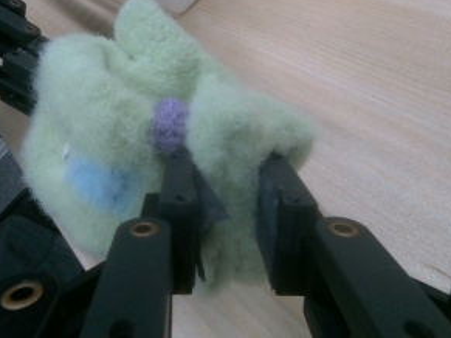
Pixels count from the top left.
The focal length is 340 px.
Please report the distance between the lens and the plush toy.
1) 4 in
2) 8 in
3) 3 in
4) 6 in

1)

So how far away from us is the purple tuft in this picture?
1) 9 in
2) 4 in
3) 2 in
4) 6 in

2)

